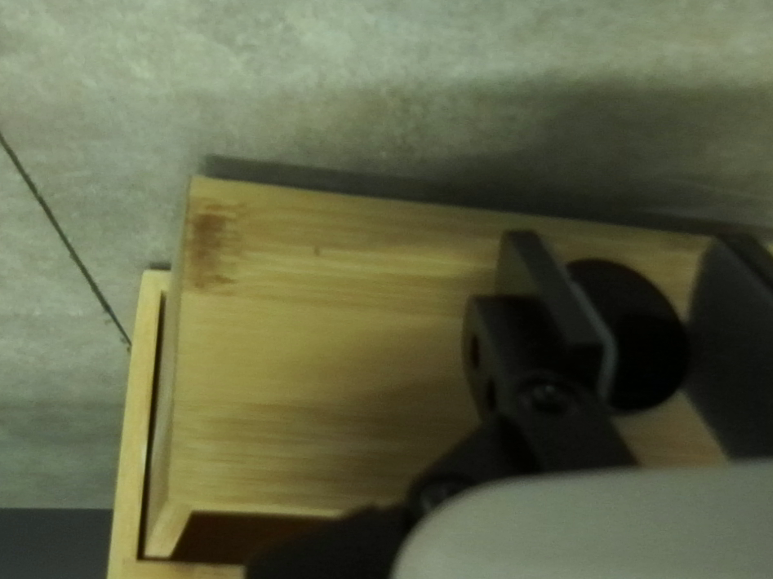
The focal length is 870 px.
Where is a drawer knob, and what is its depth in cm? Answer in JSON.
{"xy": [637, 339], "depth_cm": 15.9}
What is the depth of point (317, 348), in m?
0.17
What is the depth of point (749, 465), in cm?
8.2
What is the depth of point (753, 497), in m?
0.08
